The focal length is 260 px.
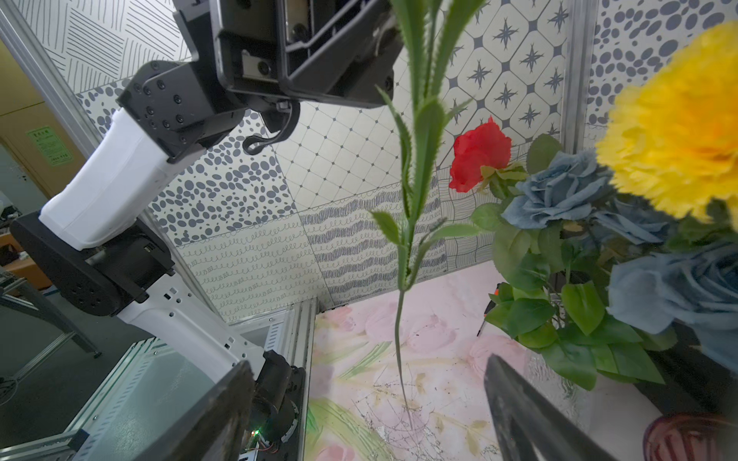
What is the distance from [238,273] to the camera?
2.279 ft

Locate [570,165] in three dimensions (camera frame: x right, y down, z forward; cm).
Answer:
(18.5, -5.0, 23.2)

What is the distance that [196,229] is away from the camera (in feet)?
2.063

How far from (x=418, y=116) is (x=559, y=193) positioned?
19.7cm

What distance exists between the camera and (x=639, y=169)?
0.104 meters

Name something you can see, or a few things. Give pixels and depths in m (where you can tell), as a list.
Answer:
- stem [403,279]
- red flower [479,155]: 0.304 m

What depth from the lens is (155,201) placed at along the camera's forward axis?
590mm

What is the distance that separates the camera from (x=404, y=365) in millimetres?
517

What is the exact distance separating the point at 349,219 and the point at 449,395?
1.320 feet

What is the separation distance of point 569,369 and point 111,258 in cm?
50.3

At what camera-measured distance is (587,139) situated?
59.5 cm

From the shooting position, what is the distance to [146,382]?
65.0cm

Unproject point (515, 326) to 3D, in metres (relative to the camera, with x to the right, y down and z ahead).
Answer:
(0.165, 0.104, 0.284)

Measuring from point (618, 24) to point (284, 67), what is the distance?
0.667 meters

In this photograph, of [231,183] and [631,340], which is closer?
[631,340]

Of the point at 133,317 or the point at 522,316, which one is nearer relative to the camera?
the point at 522,316

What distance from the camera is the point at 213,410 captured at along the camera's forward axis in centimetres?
7.2

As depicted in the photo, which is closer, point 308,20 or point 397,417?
point 308,20
